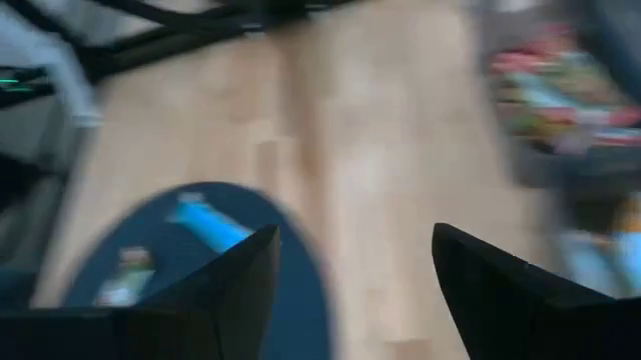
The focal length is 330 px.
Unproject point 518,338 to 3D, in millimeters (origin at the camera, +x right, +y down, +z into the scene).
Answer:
(39, 32, 65)

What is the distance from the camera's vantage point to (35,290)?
43.2cm

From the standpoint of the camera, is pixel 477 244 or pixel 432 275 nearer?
pixel 477 244

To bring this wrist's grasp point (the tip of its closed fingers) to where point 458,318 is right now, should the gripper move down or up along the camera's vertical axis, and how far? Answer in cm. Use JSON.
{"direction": "down", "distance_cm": 1.9}

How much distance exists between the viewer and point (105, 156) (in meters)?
0.51

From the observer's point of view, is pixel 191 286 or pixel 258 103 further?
pixel 258 103

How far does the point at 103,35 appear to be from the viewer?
23.98 inches

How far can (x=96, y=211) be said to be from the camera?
46.4 cm

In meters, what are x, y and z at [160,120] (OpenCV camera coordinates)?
(-0.258, -0.096, 0.511)

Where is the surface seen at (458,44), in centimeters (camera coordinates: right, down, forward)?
(17.2, -17.6, 41.7)

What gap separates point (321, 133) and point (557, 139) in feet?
0.82

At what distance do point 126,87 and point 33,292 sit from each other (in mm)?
349

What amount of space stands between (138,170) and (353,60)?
350 millimetres

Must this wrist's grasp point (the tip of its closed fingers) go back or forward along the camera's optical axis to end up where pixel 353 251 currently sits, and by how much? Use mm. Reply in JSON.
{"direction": "forward", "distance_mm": 232}

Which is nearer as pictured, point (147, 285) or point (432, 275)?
point (432, 275)

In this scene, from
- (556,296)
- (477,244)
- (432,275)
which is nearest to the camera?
(556,296)

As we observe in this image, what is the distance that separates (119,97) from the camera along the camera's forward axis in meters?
0.57

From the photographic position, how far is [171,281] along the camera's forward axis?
38.1cm

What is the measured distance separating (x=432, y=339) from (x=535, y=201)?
0.17 meters

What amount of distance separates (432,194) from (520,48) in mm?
200

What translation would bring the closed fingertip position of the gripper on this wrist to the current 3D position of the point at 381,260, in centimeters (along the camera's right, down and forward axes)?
(4.7, 6.2, 22.1)

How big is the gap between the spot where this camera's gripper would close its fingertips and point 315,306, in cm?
24.3

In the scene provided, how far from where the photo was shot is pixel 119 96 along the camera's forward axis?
56.8cm

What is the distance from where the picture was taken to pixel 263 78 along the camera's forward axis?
1.593ft

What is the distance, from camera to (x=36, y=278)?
44.1 centimetres

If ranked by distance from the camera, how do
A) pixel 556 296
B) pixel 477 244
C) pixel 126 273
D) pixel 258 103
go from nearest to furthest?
pixel 556 296, pixel 477 244, pixel 126 273, pixel 258 103
